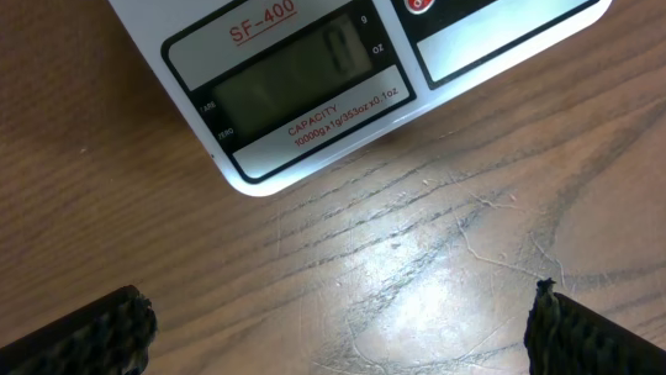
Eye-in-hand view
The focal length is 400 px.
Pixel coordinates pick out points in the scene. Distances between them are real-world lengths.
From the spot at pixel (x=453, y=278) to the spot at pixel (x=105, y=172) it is 0.151 meters.
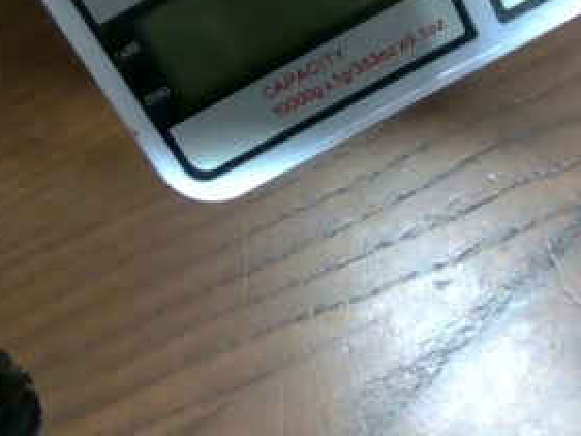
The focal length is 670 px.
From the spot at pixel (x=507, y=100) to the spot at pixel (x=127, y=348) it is 0.114 meters.
